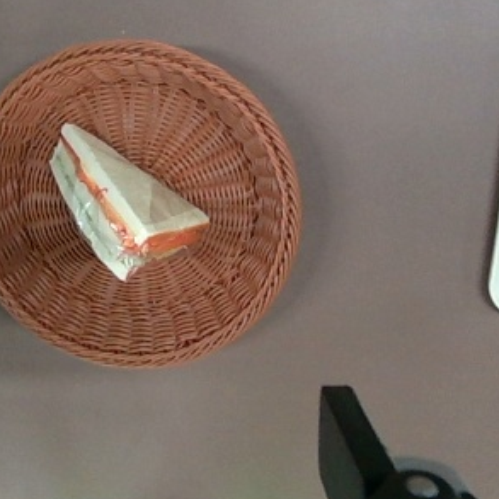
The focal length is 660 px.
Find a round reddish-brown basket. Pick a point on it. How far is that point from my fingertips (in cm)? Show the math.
Where the fingertips would meet: pixel (164, 390), depth ~ 16.3 cm
Round reddish-brown basket: pixel (154, 101), depth ~ 58.2 cm
Forward = object depth - fingertip depth = 58.2 - 16.3 = 41.9 cm
Right of the fingertips ~ -4.0 cm
Down from the fingertips ~ -12.1 cm
Distance = sqrt(forward**2 + right**2 + down**2) = sqrt(41.9**2 + (-4.0)**2 + (-12.1)**2) = 43.8 cm
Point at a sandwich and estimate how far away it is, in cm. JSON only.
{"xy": [135, 222], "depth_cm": 49.8}
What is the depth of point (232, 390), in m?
0.67
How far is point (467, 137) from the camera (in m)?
0.59
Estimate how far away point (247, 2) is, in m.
0.57
